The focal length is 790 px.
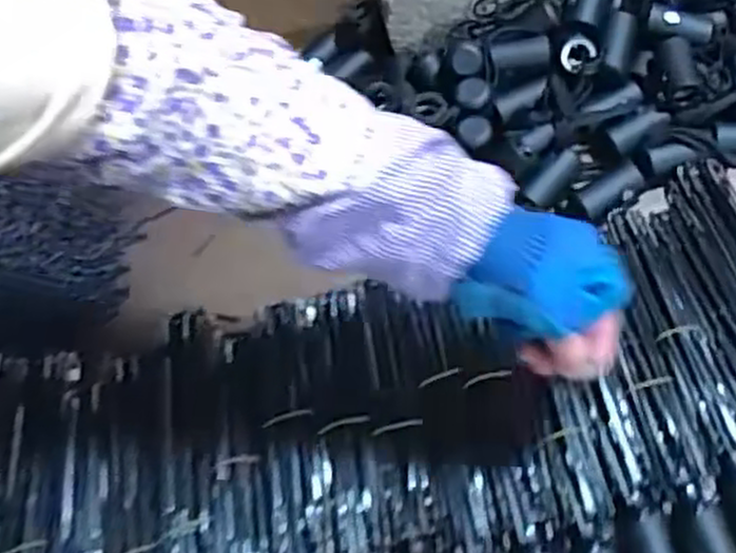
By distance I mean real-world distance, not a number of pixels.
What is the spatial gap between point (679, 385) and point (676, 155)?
19.4cm

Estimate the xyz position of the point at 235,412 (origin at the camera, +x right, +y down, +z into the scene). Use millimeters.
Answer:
(-91, 92, 625)

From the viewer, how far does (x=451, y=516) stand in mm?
562

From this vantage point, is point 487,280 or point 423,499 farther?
point 423,499

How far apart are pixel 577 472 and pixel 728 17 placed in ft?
1.433

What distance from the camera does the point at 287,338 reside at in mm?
641

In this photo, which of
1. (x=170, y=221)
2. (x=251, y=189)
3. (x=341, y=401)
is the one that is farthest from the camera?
(x=170, y=221)

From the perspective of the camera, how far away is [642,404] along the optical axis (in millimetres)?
555

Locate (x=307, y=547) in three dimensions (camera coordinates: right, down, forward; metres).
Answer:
(-0.034, 0.171, 0.573)

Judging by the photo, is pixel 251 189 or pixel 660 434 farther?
pixel 660 434

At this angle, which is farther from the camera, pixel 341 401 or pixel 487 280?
pixel 341 401

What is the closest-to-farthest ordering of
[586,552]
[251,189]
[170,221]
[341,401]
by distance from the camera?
[251,189]
[586,552]
[341,401]
[170,221]

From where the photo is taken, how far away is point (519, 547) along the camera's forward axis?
1.790ft

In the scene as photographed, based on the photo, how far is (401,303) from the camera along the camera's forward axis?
634 millimetres

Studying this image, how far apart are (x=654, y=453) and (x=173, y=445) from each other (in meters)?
0.340

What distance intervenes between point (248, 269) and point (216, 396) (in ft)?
0.439

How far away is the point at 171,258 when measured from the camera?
2.398 feet

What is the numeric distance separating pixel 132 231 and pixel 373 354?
10.49 inches

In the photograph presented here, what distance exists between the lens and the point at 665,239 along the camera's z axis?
61.1cm

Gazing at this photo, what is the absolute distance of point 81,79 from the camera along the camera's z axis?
0.354m

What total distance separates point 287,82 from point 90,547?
369 mm

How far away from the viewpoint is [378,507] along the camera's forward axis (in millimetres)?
574

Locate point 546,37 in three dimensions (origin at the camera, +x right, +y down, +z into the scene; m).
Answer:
(0.159, -0.213, 0.669)
